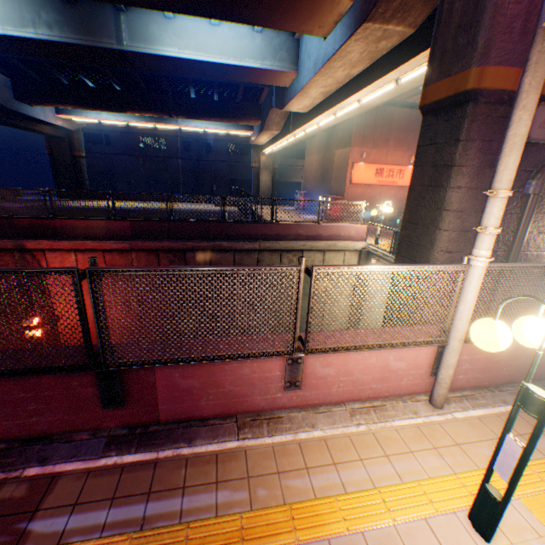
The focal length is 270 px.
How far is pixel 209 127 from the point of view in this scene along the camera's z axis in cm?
2686

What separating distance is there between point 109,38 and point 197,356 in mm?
13801

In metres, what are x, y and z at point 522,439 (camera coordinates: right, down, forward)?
(3.40, 2.27, 3.70)

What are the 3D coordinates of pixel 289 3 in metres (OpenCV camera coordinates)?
(0.48, -7.41, 7.52)

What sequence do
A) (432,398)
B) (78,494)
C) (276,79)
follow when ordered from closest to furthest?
1. (78,494)
2. (432,398)
3. (276,79)

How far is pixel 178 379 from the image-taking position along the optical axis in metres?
3.46

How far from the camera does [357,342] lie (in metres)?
3.58

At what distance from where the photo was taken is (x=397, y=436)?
366 cm

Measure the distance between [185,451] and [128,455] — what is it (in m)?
0.66

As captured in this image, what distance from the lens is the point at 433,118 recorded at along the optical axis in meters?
5.45

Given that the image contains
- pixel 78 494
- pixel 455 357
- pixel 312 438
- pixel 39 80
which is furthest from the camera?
pixel 39 80

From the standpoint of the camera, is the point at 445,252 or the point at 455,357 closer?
the point at 455,357

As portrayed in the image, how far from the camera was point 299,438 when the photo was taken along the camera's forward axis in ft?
11.6

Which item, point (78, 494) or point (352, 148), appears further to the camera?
point (352, 148)

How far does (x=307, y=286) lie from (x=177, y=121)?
71.7 ft

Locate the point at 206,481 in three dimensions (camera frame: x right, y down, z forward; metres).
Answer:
(-0.73, 2.30, 2.99)

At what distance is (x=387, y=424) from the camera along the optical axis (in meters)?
3.83

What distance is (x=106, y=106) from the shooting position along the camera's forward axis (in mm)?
20406

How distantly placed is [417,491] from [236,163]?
44987 millimetres

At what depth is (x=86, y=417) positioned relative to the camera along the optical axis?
11.1ft

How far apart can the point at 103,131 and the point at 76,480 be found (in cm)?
4698

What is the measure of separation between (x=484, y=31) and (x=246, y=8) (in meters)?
6.58

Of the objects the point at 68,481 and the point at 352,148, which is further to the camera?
the point at 352,148
